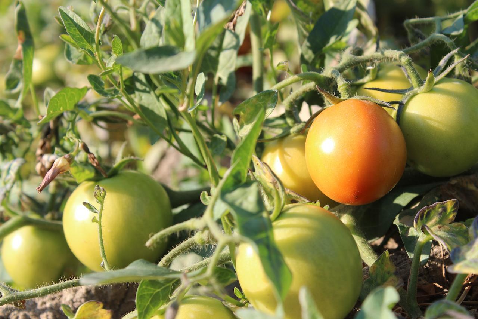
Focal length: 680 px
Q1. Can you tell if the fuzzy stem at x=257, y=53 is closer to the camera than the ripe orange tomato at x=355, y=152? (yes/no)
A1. No.

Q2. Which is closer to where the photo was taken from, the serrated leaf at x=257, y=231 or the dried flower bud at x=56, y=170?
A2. serrated leaf

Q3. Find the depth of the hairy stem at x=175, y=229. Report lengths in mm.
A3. 357

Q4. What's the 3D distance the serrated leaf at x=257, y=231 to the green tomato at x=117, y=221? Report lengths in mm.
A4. 151

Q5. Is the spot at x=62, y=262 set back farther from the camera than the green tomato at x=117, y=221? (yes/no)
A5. Yes.

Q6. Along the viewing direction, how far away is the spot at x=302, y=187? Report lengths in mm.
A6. 426

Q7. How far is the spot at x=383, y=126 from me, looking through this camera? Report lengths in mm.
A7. 374

